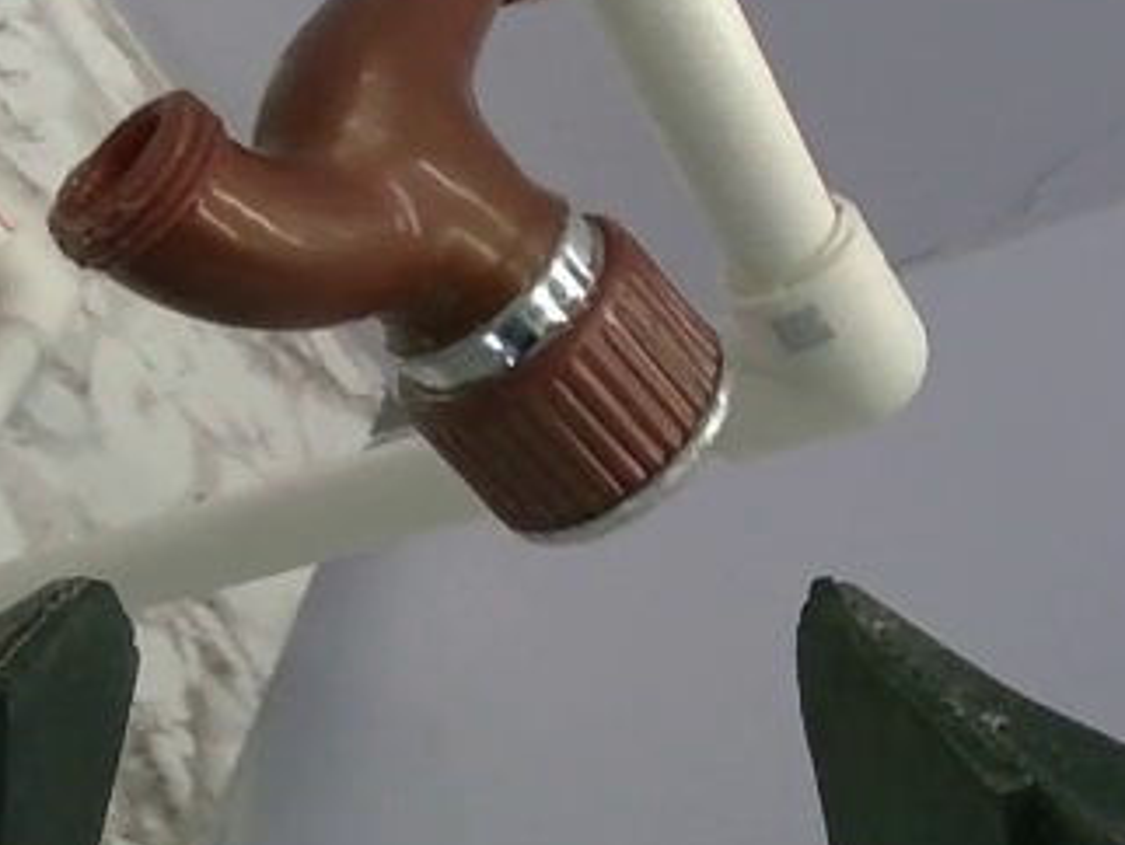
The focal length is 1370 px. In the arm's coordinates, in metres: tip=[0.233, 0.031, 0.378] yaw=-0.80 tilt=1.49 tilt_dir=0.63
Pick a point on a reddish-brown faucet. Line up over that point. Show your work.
Reddish-brown faucet: pixel (557, 368)
Spot straight below the gripper: left of the picture
Offset right in the picture ~ 0.006 m
Offset up in the picture ~ 0.028 m
Picture right, in the arm's axes = (cos(yaw), sin(yaw)) = (cos(-0.80), sin(-0.80)) = (0.697, -0.717)
Picture up, in the arm's axes = (-sin(yaw), cos(yaw)) = (0.717, 0.697)
Move = offset right * picture right + offset up * picture up = 0.006 * (0.697, -0.717) + 0.028 * (0.717, 0.697) = (0.024, 0.015) m
New position = tip + move = (0.233, 0.031) + (0.024, 0.015) = (0.257, 0.046) m
Length of the move = sqrt(0.024**2 + 0.015**2) = 0.028 m
Lined up before the move (within 0.02 m)? 0.028 >= 0.02, so no
